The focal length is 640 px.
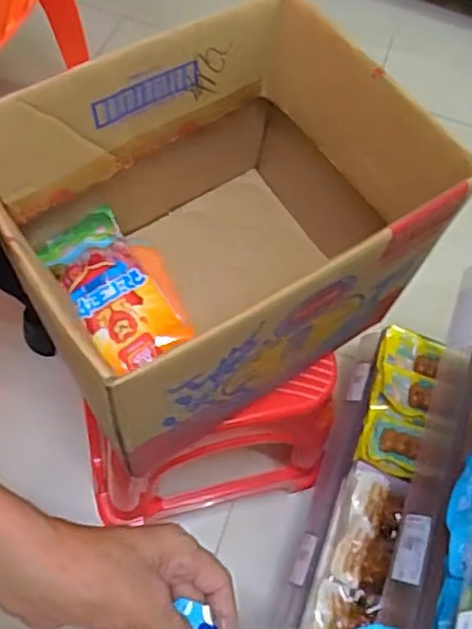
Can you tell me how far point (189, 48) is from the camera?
0.535 metres

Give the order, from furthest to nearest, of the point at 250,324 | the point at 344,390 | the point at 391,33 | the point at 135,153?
the point at 391,33 → the point at 344,390 → the point at 135,153 → the point at 250,324

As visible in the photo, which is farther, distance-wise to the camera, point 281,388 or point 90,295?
point 281,388

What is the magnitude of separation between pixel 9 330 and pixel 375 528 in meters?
0.623

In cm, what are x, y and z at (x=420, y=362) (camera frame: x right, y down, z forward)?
(24.5, 5.7, 88.4)

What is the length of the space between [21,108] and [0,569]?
0.324 metres

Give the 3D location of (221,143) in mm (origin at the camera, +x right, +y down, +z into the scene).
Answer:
(-17, -200, 715)

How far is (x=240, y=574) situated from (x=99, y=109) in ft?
2.364

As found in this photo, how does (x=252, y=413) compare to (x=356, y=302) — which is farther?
(x=252, y=413)

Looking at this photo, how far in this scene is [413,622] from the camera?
0.584 metres

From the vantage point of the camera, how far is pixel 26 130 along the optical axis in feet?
1.646

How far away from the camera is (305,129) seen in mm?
633

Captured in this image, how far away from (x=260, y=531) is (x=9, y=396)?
44.1cm

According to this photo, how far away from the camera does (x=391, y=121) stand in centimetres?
54.8

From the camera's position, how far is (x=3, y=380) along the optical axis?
104.1 cm

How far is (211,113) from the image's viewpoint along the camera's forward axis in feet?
2.044

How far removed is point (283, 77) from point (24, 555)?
47.6 cm

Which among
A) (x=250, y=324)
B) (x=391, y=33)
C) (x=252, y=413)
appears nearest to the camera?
(x=250, y=324)

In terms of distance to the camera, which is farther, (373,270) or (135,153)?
(135,153)

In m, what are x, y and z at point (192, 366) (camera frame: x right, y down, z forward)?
(-0.030, 0.033, 0.448)

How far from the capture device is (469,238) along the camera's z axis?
1361 mm

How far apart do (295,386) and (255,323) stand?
28.0 centimetres

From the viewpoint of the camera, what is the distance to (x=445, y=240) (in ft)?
4.498
